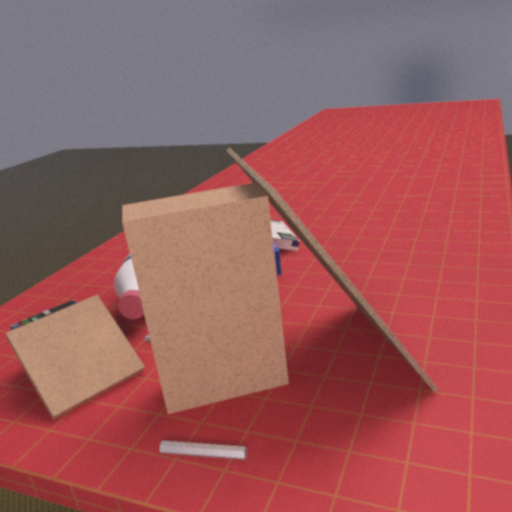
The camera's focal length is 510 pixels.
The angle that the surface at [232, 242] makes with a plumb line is 0°.
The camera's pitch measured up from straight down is 67°.
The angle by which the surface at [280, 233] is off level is 18°.
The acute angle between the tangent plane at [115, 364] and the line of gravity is 51°.
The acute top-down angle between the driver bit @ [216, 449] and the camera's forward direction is 74°.
